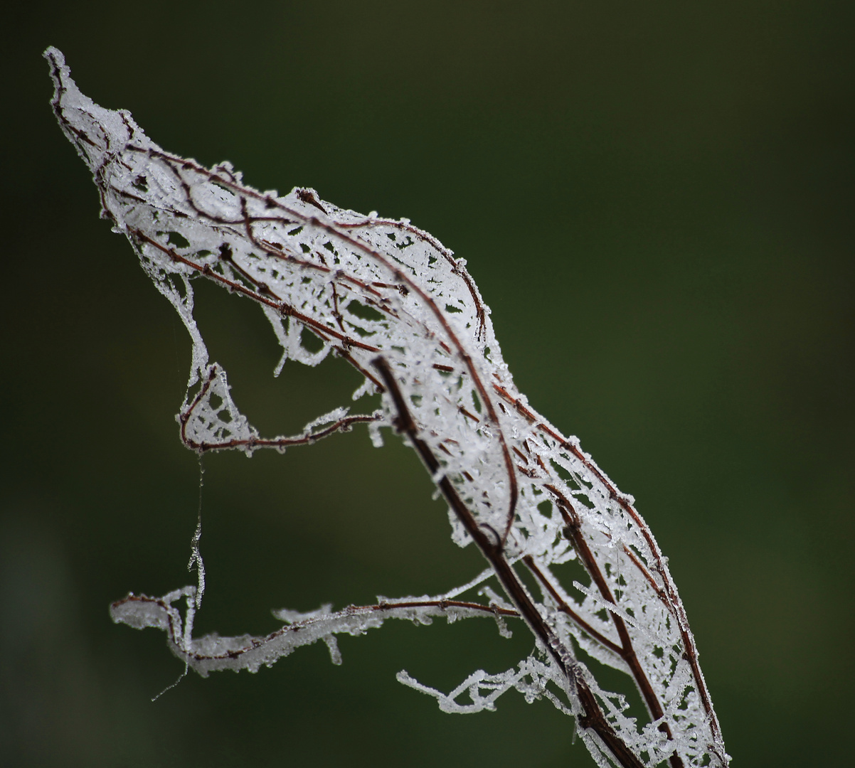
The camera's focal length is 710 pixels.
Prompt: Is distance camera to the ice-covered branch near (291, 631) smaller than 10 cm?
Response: Yes

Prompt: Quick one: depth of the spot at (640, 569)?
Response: 7.4 cm

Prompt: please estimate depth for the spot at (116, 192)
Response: 6.9 cm

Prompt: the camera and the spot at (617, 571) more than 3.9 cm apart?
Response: Yes

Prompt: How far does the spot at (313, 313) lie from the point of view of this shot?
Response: 7.2 cm

